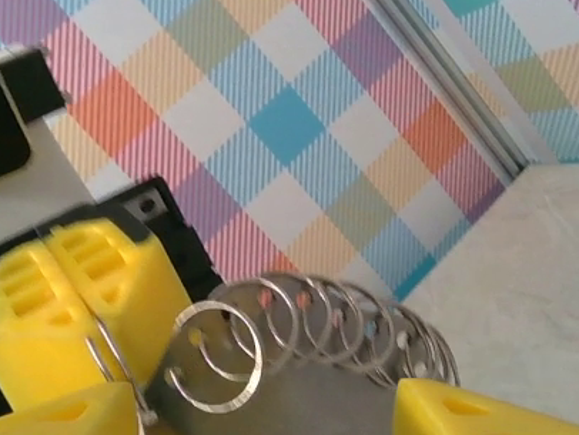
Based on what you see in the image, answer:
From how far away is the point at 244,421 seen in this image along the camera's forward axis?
115mm

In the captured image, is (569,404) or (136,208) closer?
(136,208)

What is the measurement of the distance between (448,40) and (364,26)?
0.127m

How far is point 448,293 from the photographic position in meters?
0.766

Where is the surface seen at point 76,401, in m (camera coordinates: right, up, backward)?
(-0.032, -0.027, -0.082)

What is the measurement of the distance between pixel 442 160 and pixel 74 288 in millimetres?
837

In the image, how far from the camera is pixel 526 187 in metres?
0.836

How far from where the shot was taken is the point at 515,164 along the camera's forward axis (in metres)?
0.923

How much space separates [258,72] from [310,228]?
0.242 m

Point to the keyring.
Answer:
[305,324]

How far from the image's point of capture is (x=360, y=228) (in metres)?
0.869

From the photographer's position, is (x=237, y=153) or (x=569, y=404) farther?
(x=237, y=153)

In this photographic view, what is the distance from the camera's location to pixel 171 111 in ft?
2.513

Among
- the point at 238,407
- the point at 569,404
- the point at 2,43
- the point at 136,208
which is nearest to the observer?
the point at 238,407

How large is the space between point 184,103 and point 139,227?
646 millimetres

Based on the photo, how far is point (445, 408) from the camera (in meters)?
0.081

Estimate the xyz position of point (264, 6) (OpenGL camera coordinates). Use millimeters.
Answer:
(-36, 306, -800)

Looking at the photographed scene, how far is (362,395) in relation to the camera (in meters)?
0.115
